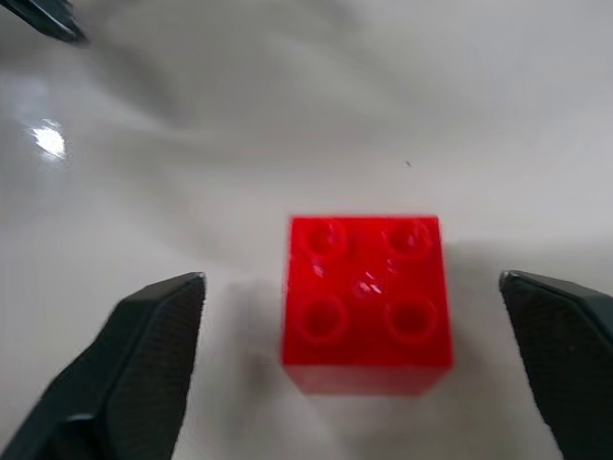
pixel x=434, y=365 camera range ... 0.08 m
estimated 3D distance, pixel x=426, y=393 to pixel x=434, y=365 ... 0.02 m
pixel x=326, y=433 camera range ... 0.10 m
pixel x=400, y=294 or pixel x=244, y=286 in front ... pixel x=400, y=294
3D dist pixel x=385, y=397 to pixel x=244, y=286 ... 0.04 m
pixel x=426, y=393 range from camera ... 0.10 m
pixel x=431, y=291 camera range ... 0.09 m
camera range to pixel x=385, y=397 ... 0.10 m
